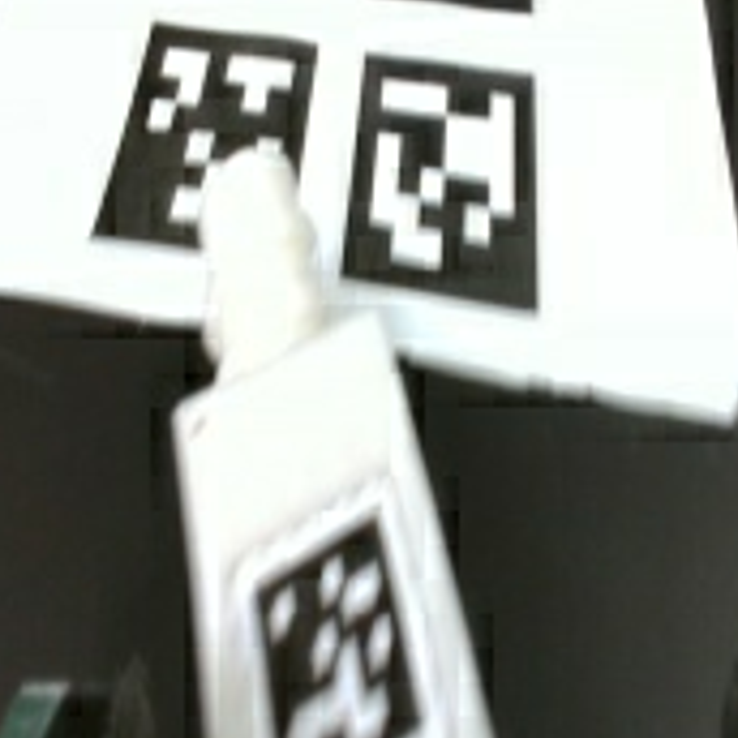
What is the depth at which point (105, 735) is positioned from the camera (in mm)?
76

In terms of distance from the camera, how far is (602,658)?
129mm

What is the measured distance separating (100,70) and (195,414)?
4.03 inches

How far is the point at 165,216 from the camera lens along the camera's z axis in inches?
6.67

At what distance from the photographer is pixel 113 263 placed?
0.540 ft

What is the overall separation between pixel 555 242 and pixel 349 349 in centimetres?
7.3

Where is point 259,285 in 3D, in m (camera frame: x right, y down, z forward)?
(-0.020, -0.009, 0.123)

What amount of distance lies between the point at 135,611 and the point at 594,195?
120 mm

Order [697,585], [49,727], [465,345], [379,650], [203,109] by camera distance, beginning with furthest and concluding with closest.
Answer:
[203,109] > [465,345] > [697,585] > [379,650] > [49,727]

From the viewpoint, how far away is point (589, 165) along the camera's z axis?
0.570ft

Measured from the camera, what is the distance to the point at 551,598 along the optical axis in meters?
0.134

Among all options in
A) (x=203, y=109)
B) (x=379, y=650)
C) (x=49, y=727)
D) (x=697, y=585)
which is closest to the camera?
(x=49, y=727)

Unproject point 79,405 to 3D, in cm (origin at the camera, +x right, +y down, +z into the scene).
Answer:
(-6.3, 0.4, 15.1)

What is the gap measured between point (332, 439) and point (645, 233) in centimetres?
9.7

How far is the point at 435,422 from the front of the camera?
148 millimetres

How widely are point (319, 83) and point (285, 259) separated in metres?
0.068

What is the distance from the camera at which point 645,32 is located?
19.1cm

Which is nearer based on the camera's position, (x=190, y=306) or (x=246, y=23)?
(x=190, y=306)

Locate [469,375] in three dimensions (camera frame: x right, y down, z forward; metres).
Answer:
(0.023, 0.001, 0.152)

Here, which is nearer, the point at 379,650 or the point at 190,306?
the point at 379,650

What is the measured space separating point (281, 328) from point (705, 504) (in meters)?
0.091

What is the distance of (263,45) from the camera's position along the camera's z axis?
191mm
